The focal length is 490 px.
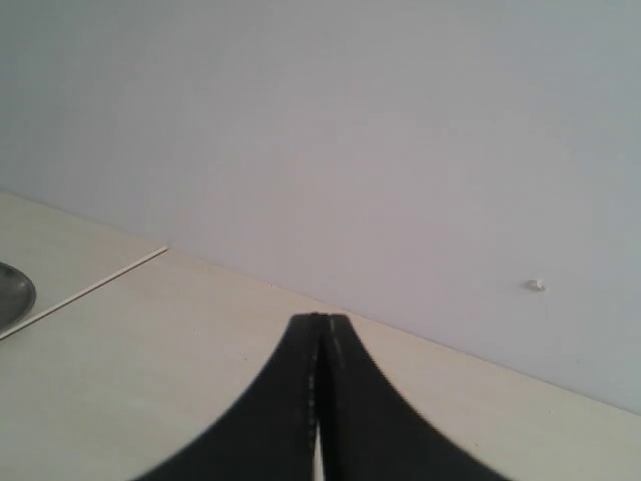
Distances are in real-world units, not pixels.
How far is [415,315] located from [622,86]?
13.83 inches

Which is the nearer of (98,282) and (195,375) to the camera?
(195,375)

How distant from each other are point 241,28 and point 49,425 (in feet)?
1.47

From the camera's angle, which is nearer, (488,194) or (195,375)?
(195,375)

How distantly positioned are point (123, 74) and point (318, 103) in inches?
10.38

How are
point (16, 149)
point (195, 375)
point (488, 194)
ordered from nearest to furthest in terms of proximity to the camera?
point (195, 375)
point (488, 194)
point (16, 149)

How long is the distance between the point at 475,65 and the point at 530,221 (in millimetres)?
190

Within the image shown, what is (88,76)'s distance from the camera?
25.95 inches

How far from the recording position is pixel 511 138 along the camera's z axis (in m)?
0.55

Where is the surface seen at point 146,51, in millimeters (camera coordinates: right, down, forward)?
(-216, -209, 626)

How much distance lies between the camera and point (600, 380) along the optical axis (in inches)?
24.35

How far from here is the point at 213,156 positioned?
65.2 cm

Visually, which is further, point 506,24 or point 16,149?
point 16,149

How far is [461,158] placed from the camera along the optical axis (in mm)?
571

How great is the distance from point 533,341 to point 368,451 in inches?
24.82

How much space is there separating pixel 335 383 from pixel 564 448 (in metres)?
0.54

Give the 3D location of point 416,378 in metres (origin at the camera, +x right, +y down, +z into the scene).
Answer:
(0.111, 0.183, 0.567)

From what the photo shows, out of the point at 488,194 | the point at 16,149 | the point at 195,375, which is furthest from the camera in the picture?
the point at 16,149

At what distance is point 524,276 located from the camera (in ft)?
1.97

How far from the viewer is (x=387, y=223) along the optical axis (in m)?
0.62

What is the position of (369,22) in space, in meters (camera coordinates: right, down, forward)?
(0.056, -0.215, 0.547)

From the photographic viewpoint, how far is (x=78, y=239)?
67.5 cm

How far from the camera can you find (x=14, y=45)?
67.2 centimetres
